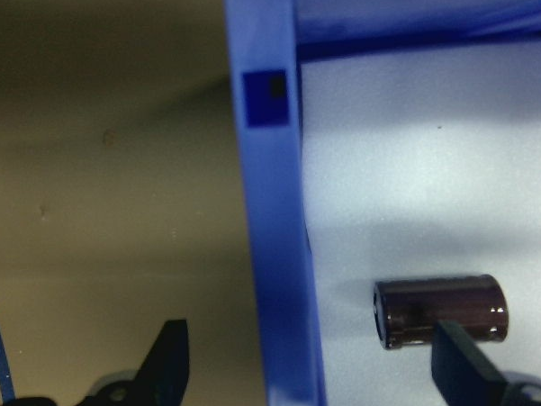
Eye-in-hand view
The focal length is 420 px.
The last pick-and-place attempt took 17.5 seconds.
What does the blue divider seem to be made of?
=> Smooth plastic
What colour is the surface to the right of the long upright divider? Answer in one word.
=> White
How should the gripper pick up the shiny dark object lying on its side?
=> Close the jaws gently across its curved sides so that it doesn't roll away.
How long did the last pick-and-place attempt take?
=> The last pick-and-place attempt took 17.5 seconds.
Work out how far the surface at x=365, y=139 is from the surface at x=392, y=148. Use centimetres. Tell me briefly.
=> ~1.3 centimeters
